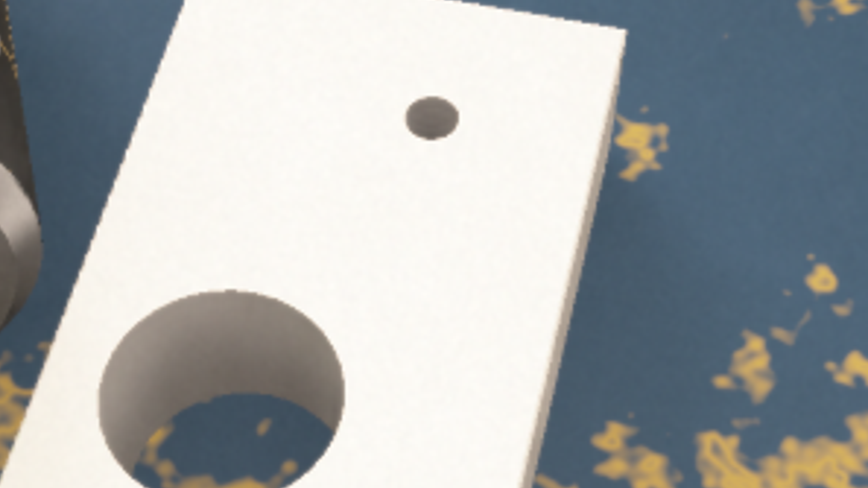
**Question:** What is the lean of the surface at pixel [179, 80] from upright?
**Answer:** 90 deg

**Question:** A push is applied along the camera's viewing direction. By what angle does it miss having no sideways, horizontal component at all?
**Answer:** 34 deg

